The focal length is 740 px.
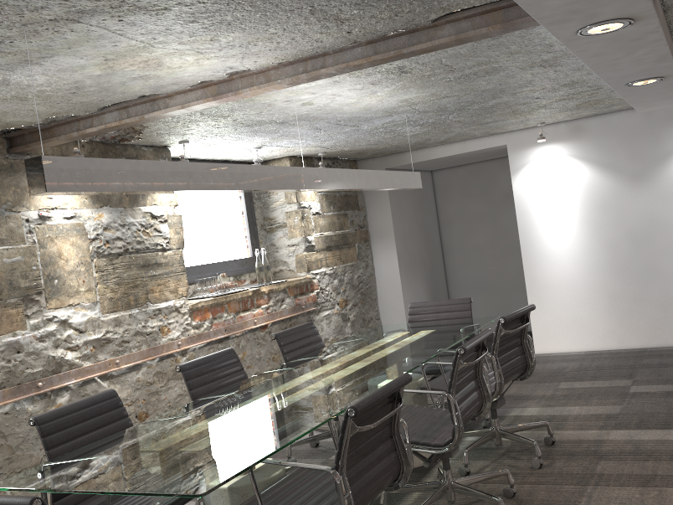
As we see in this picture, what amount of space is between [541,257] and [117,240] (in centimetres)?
405

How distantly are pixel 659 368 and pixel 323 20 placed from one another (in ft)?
14.5

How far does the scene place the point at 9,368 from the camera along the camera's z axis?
3854 mm

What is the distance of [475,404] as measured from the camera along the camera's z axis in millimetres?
3478

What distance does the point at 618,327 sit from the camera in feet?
22.0

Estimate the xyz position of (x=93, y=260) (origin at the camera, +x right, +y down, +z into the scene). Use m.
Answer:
(-1.43, 0.04, 4.44)

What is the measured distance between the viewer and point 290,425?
9.04 feet

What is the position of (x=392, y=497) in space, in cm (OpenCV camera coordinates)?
(29, 127, 385)

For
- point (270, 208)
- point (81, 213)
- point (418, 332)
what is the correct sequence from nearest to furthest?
point (81, 213), point (418, 332), point (270, 208)

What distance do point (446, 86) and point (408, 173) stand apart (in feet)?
2.48

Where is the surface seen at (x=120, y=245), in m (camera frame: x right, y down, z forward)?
(-1.32, -0.04, 4.62)

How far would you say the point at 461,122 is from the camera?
5.92 meters

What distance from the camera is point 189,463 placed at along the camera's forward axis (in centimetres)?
244

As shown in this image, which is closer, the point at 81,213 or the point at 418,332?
the point at 81,213

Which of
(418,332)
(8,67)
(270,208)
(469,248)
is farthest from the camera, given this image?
(469,248)

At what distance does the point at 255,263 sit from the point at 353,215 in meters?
1.38

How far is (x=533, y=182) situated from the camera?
6.95 meters

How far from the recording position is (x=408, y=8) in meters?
2.66

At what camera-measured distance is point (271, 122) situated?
4720 millimetres

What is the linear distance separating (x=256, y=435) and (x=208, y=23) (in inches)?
56.9

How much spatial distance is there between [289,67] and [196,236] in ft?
9.55

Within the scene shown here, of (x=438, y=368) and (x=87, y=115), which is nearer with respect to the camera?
(x=87, y=115)

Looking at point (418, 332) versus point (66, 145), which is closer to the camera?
point (66, 145)
